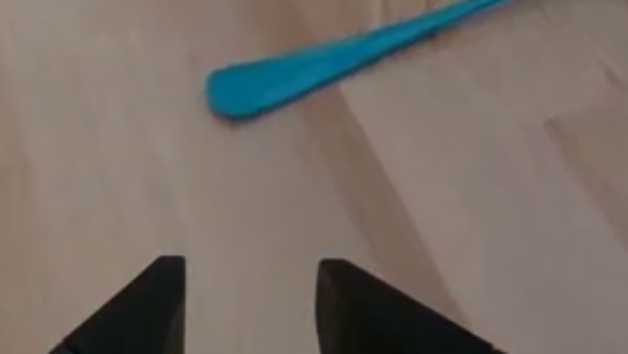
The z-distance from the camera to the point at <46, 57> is 216 millimetres.
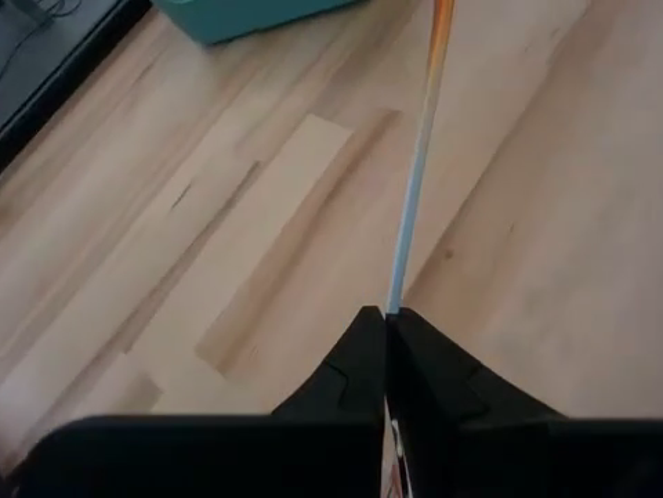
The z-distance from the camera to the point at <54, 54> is 443 millimetres.
